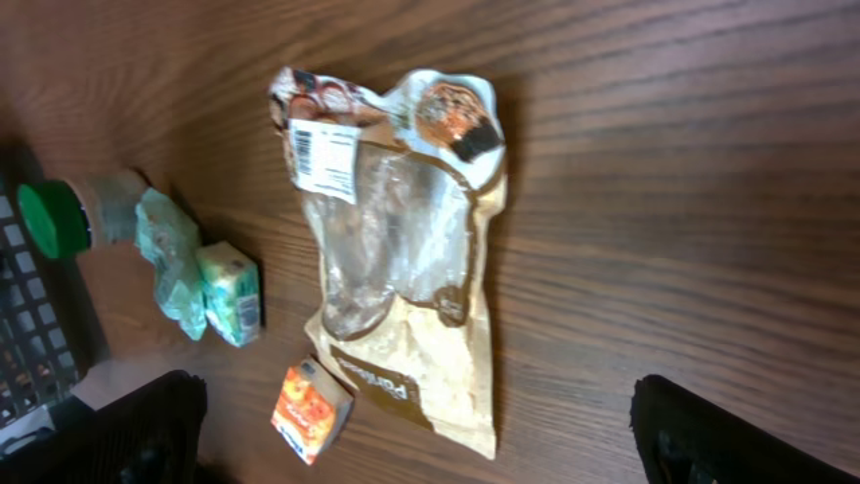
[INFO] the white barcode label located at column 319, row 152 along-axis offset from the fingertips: 15.4 cm.
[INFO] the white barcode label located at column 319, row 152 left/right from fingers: 5.7 cm left.
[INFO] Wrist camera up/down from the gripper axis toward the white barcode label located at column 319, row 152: Up.
